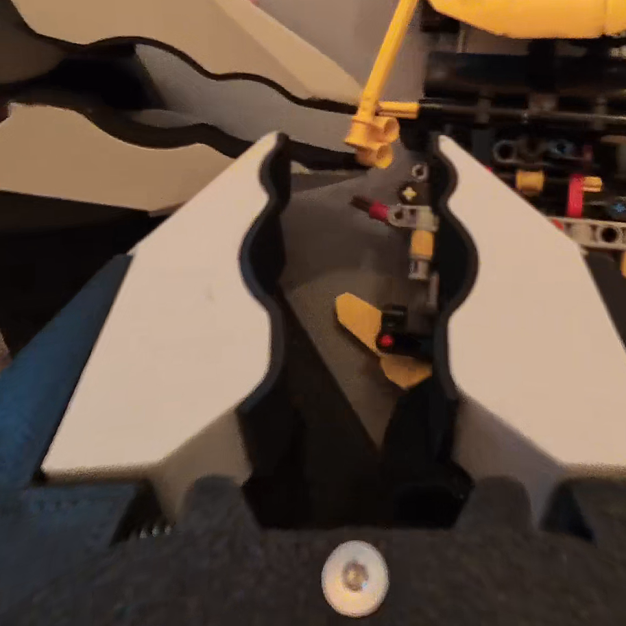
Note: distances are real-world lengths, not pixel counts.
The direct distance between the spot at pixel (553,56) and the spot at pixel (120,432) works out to 14.8 cm.
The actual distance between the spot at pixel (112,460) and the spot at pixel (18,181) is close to 10.4 cm.
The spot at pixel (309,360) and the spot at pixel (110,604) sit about 14.8 cm from each other.
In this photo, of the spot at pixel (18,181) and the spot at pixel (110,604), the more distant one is the spot at pixel (18,181).
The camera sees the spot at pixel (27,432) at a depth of 7.4 cm.
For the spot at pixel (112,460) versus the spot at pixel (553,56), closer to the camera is the spot at pixel (112,460).
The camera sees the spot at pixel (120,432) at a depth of 7.3 cm.
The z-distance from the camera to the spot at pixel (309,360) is 20.3 cm.
